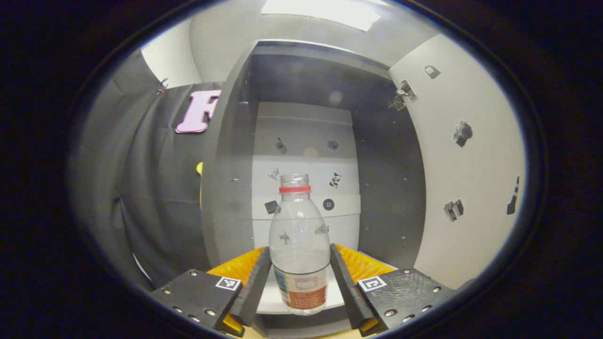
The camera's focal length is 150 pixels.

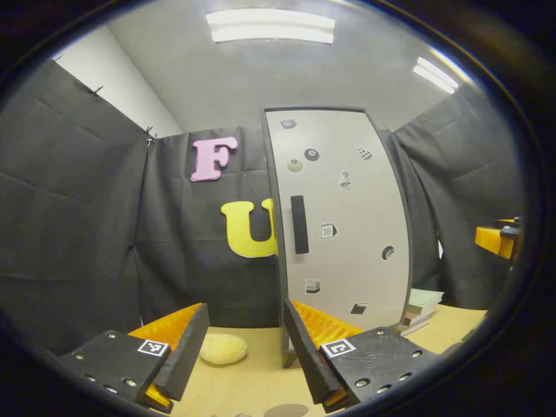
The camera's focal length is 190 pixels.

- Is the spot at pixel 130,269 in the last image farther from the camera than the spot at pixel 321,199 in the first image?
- yes
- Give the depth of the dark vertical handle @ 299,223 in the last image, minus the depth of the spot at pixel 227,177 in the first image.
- 25.2 cm
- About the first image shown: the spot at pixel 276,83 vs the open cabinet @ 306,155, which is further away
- the open cabinet @ 306,155
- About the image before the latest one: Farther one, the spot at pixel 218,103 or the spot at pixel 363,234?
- the spot at pixel 363,234
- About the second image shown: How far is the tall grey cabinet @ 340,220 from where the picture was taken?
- 45.2 cm
